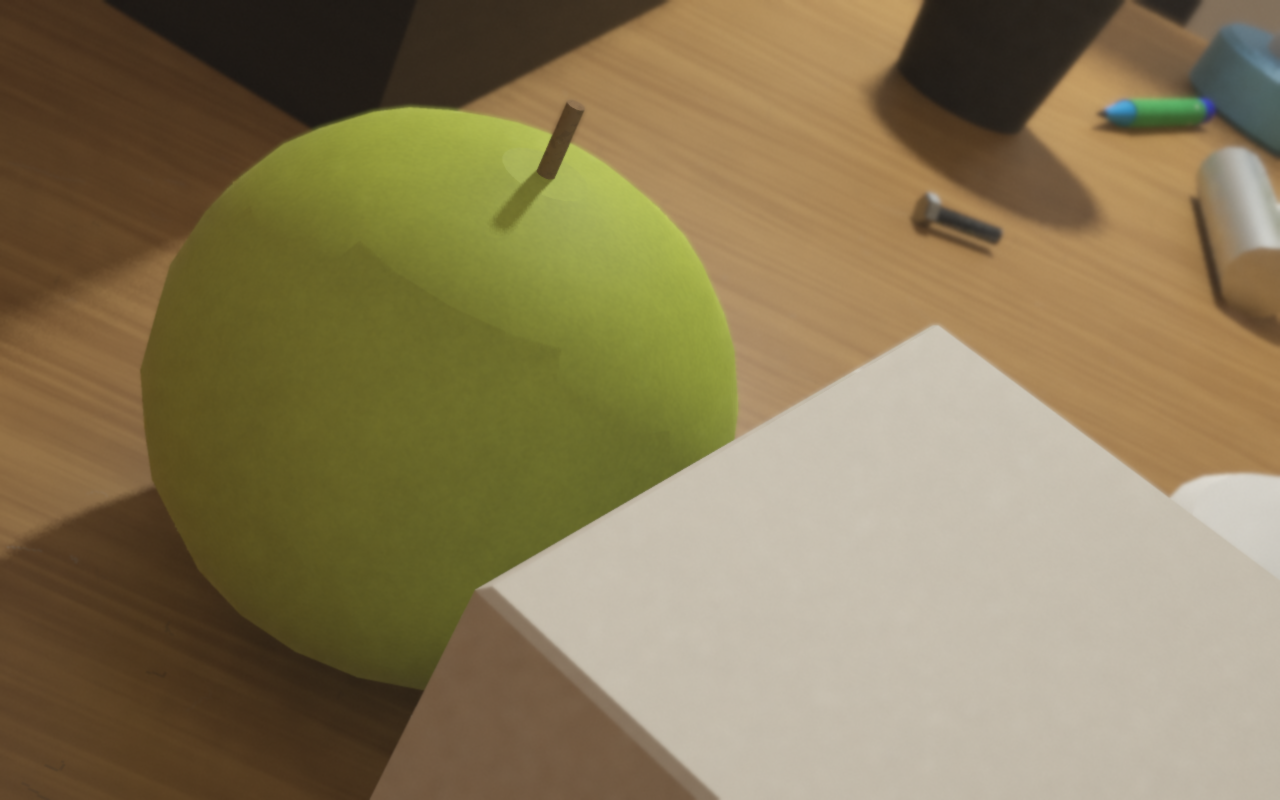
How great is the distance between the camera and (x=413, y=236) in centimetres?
16.1

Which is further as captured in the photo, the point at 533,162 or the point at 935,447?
the point at 533,162

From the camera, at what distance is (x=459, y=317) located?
157mm

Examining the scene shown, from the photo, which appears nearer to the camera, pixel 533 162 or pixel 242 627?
pixel 533 162

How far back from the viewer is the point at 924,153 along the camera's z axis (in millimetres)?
480

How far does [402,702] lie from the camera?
0.199 metres

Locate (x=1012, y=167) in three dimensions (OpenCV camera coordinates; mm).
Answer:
(137, -86, 509)

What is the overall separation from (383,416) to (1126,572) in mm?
82

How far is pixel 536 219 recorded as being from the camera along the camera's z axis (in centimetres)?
16.7

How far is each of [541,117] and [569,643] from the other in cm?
28.5

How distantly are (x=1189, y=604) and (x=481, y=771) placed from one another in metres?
0.081

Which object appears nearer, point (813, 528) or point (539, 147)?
point (813, 528)

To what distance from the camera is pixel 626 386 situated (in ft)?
0.539

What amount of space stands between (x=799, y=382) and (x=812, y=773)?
21.9 cm

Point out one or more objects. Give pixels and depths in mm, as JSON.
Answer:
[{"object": "bolt", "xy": [953, 220], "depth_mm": 426}]

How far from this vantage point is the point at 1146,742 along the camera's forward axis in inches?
4.92

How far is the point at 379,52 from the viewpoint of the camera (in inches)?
11.87

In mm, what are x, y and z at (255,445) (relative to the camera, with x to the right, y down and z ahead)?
(-44, 5, 159)
